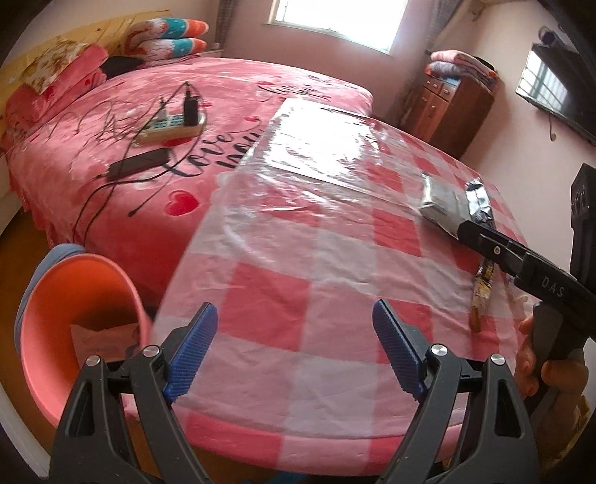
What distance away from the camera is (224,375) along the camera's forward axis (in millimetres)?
115

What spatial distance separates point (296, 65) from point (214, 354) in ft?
9.237

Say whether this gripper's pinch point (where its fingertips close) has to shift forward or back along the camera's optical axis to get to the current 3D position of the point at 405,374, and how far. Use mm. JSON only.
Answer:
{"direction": "back", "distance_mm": 61}

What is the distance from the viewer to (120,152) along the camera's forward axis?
0.380 m

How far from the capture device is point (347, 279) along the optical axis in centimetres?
17.6

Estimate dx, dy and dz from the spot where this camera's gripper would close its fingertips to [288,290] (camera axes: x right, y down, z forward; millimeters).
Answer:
(-4, -1, 30)

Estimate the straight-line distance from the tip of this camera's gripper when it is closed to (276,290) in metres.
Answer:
0.031

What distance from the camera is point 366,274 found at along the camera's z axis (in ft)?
0.600

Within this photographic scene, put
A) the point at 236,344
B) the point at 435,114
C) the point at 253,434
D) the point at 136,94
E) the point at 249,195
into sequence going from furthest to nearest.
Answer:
the point at 435,114, the point at 136,94, the point at 249,195, the point at 236,344, the point at 253,434

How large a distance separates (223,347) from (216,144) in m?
0.434

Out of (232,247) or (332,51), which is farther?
(332,51)

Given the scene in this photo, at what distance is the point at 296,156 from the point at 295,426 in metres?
0.278

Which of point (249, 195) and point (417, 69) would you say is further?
point (417, 69)

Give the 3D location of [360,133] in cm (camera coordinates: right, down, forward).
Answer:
(12.2, -20.7, 38.3)

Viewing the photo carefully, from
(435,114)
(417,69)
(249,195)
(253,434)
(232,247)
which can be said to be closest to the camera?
(253,434)

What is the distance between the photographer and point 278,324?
14.3cm

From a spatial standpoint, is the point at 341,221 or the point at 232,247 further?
the point at 341,221

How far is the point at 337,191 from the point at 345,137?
165 mm

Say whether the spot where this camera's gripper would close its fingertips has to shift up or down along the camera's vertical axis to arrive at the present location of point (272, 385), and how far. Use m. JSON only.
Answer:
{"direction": "down", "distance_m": 0.050}

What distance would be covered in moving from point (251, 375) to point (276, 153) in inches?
9.68

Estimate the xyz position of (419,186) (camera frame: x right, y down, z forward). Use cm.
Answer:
(18.9, -8.6, 30.5)

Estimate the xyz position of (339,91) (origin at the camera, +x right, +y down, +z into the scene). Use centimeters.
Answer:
(22.7, -77.8, 97.0)

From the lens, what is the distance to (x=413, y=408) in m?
0.116

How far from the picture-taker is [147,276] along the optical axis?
28.2cm

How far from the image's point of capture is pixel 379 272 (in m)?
0.187

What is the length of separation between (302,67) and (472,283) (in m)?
2.723

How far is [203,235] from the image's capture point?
0.179 meters
